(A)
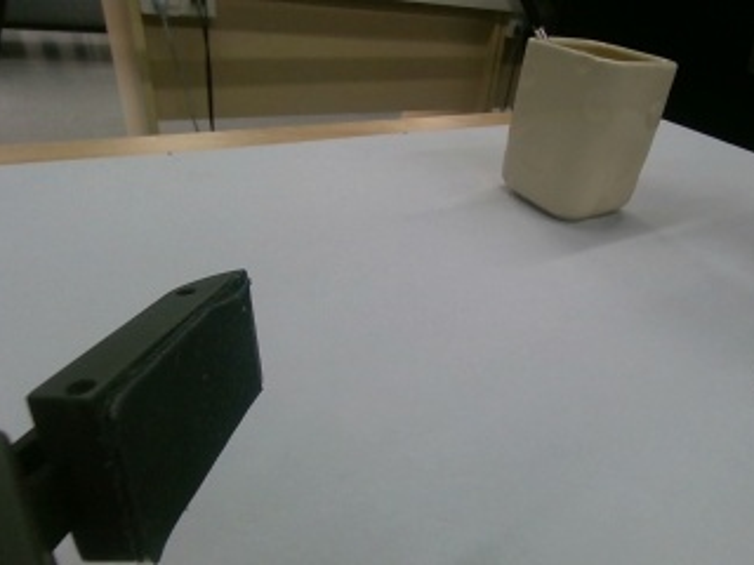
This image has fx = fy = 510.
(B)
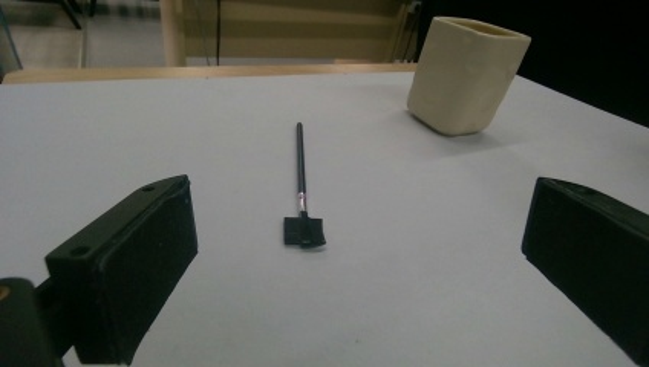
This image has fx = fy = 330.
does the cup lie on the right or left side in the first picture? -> Right.
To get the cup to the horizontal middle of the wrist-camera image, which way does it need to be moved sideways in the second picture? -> Left.
